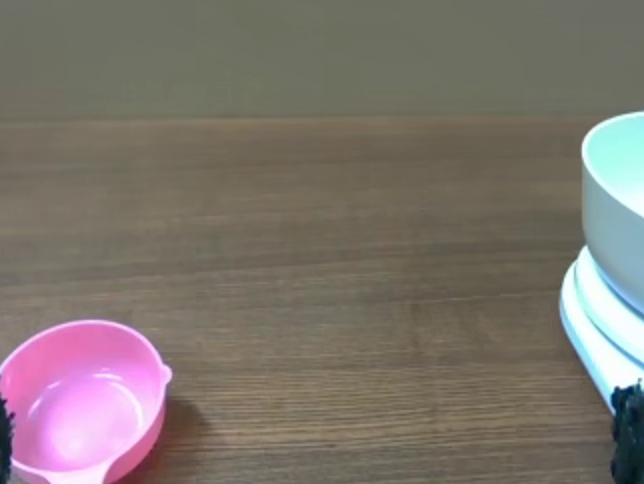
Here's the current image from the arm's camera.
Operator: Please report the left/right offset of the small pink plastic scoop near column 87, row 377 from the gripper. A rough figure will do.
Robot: 0.11 meters left
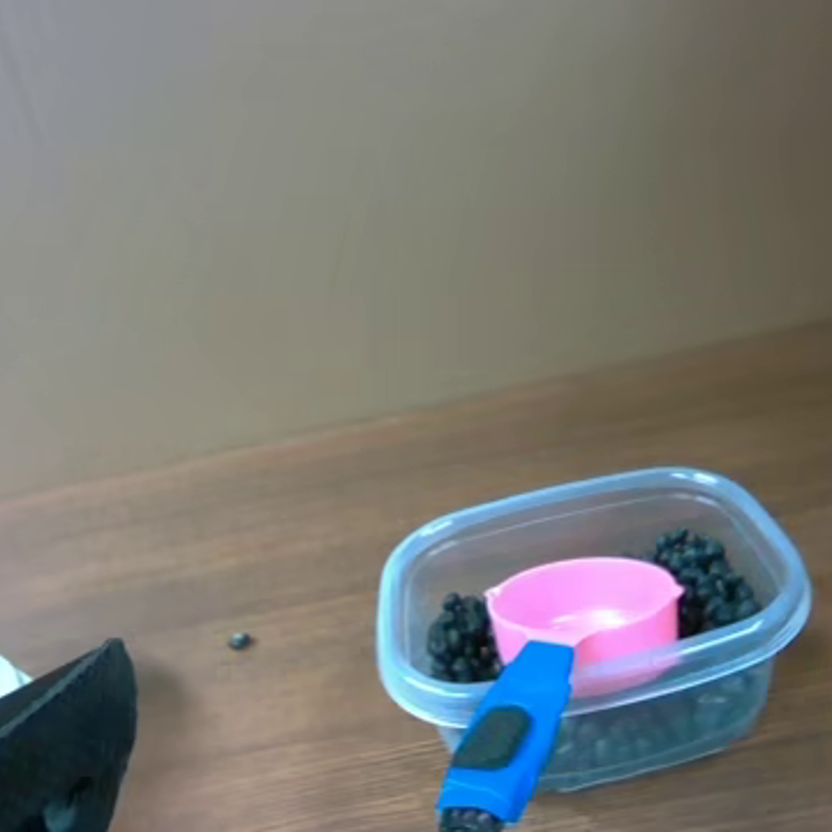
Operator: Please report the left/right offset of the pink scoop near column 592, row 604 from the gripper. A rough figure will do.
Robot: 0.04 meters right
